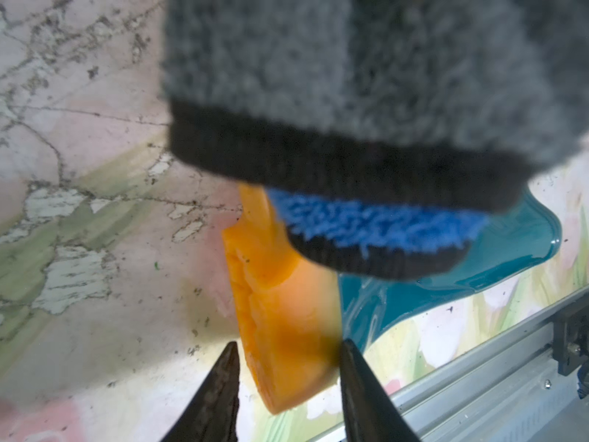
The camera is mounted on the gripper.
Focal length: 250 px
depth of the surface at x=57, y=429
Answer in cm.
10.6 cm.
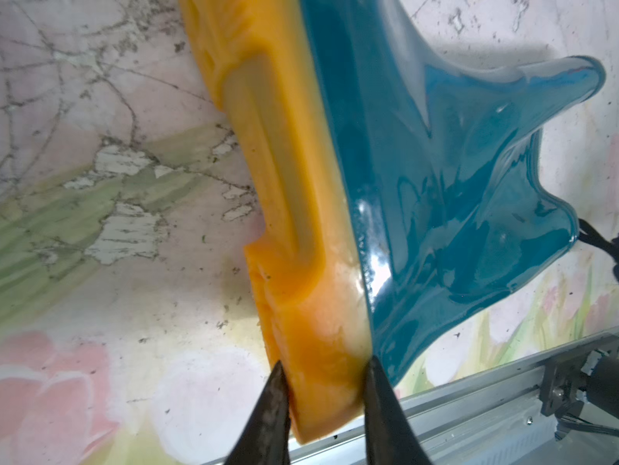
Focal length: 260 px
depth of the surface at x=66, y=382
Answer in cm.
12.5 cm.
